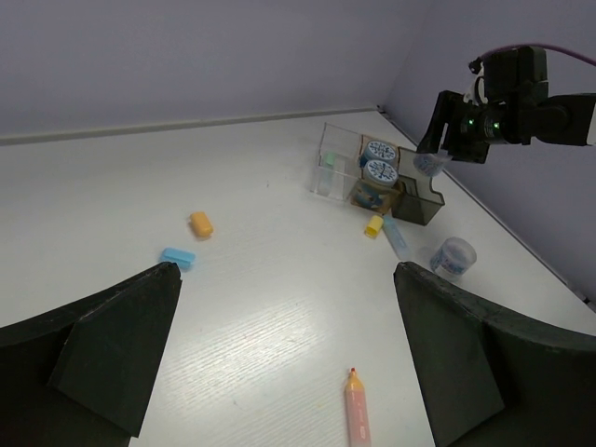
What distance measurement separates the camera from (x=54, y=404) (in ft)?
0.251

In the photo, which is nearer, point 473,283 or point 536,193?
point 473,283

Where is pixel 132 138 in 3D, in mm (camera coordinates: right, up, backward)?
(-300, 162, -647)

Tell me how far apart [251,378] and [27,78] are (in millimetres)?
552

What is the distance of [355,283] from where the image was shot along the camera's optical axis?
22.21 inches

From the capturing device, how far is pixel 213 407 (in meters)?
0.393

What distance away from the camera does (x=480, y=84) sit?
558mm

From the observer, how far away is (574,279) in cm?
74.1

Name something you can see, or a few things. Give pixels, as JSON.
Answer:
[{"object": "clear box", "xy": [331, 158]}]

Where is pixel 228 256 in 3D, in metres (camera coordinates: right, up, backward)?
(-0.105, -0.040, -0.532)

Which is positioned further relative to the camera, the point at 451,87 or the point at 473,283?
the point at 451,87

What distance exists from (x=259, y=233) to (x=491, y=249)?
18.43 inches

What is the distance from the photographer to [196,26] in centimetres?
61.7

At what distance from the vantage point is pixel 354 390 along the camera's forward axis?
438 mm

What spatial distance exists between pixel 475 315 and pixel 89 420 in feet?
0.321

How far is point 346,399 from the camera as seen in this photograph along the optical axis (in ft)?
1.433

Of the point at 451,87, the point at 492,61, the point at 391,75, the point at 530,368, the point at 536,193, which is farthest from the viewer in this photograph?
the point at 391,75

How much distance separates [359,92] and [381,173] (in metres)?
0.395
